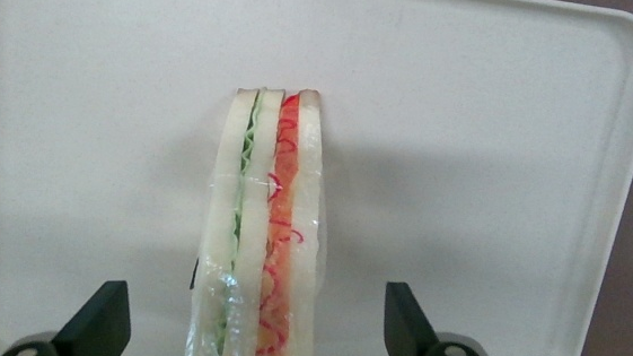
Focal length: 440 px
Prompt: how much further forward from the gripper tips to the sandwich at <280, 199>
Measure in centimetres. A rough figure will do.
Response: 4 cm.

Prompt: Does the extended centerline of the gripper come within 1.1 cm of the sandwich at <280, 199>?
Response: No.

